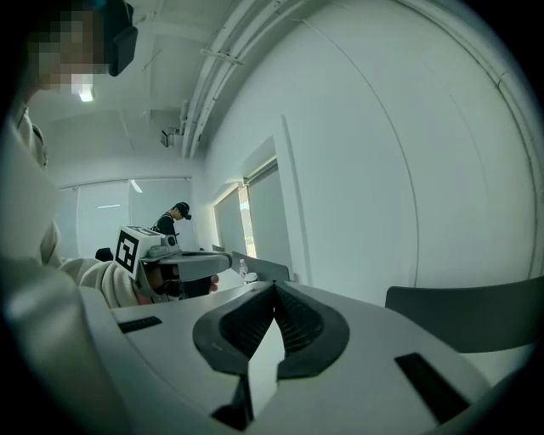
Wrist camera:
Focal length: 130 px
Is the camera closer to the point at column 380, row 296 than to the point at column 270, row 193? Reply YES or NO. YES
Work out how far the point at column 205, row 215 is from the point at column 242, row 271. Tell me briefly. Straight line: 1.78 m.
Camera distance of the point at column 242, row 271? Tell me briefly. About 0.94 m.
Please report how much more distance separates the camera from the point at column 205, row 215 than from the point at column 263, row 152. Tell me briefly. 1.36 m farther.
camera to the point at column 239, row 106 distance pls
Tell me briefly. It's about 1.08 m away.
Could you estimate how far the point at column 223, row 235 is from the camera? Tell me briefly. Roughly 2.05 m.
What's the spatial distance between the point at column 380, row 296 and the point at column 239, row 106? Tell me briefly. I'd say 1.85 m.
